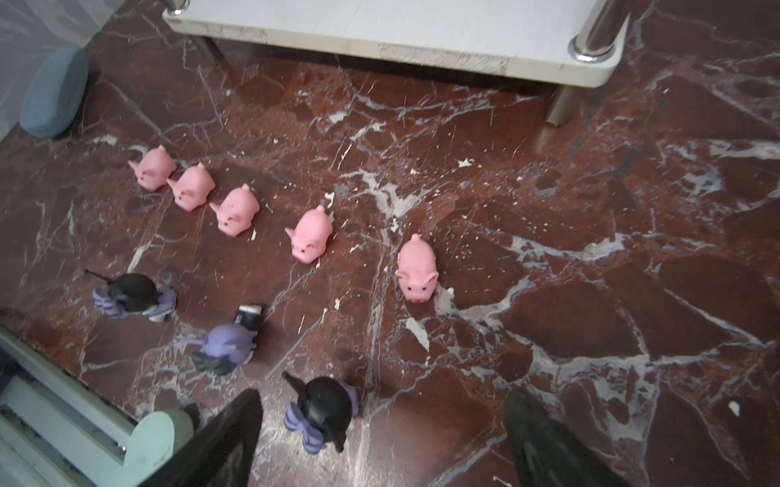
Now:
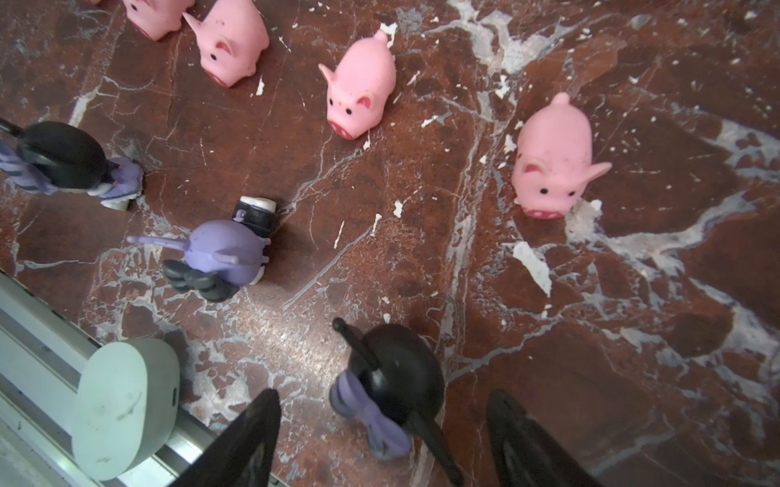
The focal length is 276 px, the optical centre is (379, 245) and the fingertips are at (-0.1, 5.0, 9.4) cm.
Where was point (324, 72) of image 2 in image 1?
[288, 231]
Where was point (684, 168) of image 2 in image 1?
[496, 264]
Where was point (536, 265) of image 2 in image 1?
[419, 332]
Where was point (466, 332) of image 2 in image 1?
[380, 380]
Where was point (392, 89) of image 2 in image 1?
[330, 233]
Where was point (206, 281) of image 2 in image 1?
[217, 362]
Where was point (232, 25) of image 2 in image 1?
[237, 206]
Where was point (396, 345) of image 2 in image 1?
[321, 387]
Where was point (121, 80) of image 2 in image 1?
[166, 236]
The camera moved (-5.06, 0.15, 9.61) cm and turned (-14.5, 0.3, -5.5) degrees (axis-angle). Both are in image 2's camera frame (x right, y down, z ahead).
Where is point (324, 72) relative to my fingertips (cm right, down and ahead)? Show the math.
Match in image 1: (288, 231)
Lens distortion: small, but non-square pixels can throw off triangulation
Depth by eye: about 13.7 cm
Right of the camera: about -2.7 cm
Down from the camera: about -8.0 cm
From the fingertips = (right, down, depth) - fingertips = (-2.7, -8.0, 13.7) - (-0.1, 5.0, 9.4) = (-2.6, -13.0, 4.3) cm
If I closed now, would that point be between the fingertips? no
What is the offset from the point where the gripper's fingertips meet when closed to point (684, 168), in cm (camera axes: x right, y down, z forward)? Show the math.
Match in image 1: (496, 264)
Lens distortion: small
Corrected for the turn = (496, 264) rotated by (14.5, -0.3, 5.5) degrees = (496, 205)
Parallax in x = 496 - 684 = -188 px
Pixels from centre = 496 - 379 = 117 px
Depth = (focal length * move right - pixels from centre * move ahead) / parallax = (276 * (-5.06) - 117 * 9.61) / (-188) = (-1396.56 - 1124.37) / (-188) = -2520.93 / (-188) = 13.4 cm
Right of the camera: about 14.9 cm
Down from the camera: about -3.5 cm
From the fingertips = (right, down, depth) - fingertips = (14.9, -3.5, 13.4) - (-0.1, 5.0, 9.4) = (15.0, -8.5, 4.0) cm
If I closed now, would that point be between the fingertips? no
